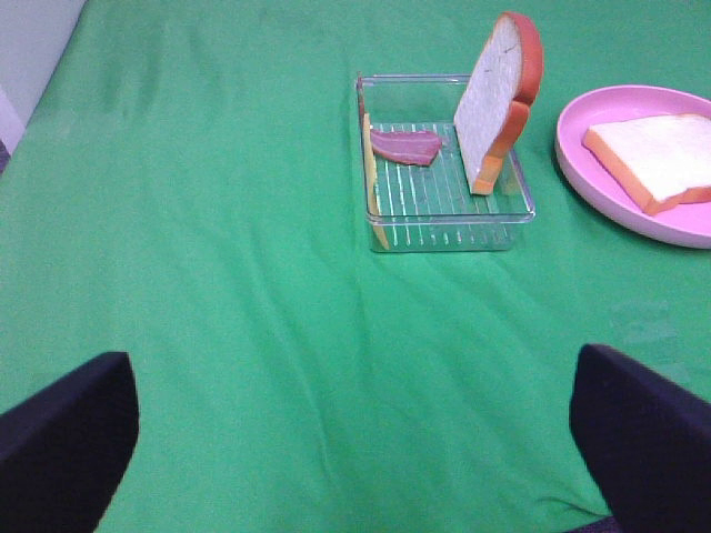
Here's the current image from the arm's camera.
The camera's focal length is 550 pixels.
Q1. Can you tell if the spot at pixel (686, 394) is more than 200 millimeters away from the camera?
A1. no

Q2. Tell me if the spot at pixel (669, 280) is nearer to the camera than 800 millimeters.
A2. yes

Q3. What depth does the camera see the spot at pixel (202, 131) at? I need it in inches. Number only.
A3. 21.7

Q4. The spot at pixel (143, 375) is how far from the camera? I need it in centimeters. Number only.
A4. 38.0

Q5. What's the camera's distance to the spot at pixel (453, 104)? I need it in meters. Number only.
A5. 0.563

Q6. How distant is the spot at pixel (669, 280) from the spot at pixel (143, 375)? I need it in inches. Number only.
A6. 16.2

